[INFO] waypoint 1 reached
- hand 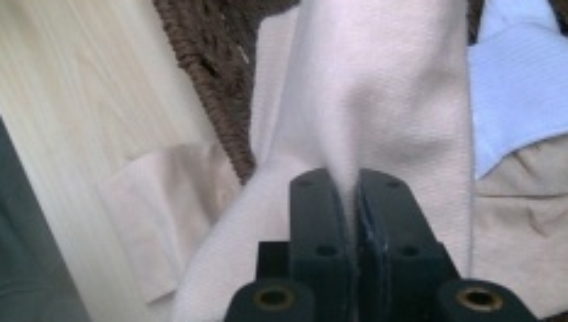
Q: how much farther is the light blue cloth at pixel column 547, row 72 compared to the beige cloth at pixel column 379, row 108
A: 6 inches
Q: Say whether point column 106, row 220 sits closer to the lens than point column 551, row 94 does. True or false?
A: false
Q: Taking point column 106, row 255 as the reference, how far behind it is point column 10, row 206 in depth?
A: 4 inches
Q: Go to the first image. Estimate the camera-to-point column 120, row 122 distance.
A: 14 inches
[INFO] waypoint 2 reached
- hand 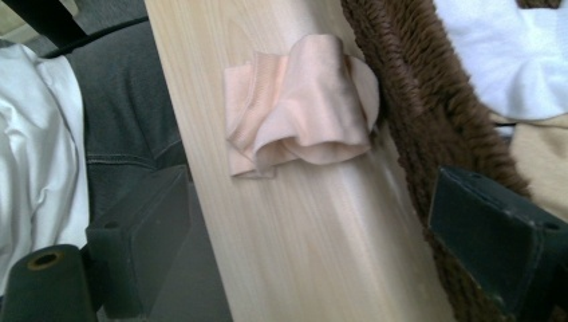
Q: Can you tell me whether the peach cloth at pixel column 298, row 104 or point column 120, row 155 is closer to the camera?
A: the peach cloth at pixel column 298, row 104
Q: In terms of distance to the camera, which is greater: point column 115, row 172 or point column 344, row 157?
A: point column 115, row 172
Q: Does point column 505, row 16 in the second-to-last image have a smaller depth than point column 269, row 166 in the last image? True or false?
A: false
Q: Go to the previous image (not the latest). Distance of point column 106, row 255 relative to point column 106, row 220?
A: 1 inch
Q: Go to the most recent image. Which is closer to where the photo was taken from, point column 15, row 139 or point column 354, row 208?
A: point column 354, row 208
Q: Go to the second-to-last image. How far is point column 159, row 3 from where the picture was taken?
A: 9 inches
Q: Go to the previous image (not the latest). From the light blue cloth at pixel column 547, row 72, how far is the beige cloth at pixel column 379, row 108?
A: 8 inches
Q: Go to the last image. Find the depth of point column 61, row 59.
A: 14 inches
